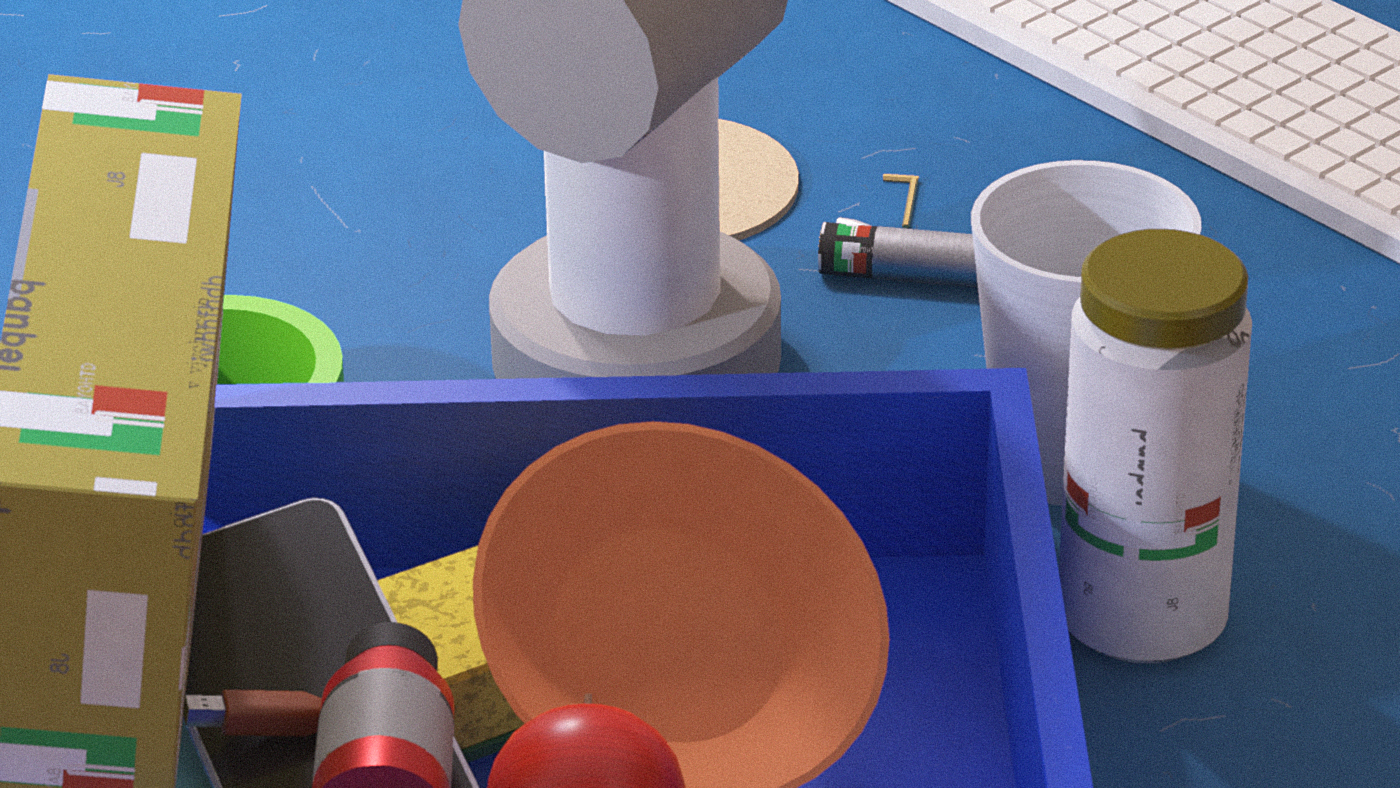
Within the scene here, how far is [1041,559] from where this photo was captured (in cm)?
127.1

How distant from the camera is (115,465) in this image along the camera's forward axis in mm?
1097

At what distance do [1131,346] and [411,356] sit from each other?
34.8 cm

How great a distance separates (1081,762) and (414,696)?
0.207m

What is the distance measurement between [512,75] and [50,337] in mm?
303

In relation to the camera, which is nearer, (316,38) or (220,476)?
(220,476)

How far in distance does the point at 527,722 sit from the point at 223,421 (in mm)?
219

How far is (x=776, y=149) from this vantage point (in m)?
1.626

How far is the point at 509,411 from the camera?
4.440 feet

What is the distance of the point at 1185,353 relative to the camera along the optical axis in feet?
4.165

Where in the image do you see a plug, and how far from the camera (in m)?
(255, 712), 1.232 m

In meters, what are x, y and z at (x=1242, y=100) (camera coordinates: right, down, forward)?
(0.229, -0.124, 1.629)

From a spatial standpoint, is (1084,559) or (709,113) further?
(709,113)

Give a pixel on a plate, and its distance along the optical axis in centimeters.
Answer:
(685, 601), 128.5 centimeters

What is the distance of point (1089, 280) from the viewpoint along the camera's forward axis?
4.191ft

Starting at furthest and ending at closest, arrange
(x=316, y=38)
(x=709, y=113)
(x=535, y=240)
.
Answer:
(x=316, y=38) > (x=535, y=240) > (x=709, y=113)

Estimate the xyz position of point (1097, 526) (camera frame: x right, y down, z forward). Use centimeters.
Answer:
(13.5, 4.5, 131.4)

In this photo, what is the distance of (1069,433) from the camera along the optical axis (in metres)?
1.313

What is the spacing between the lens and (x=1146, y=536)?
1.307 meters
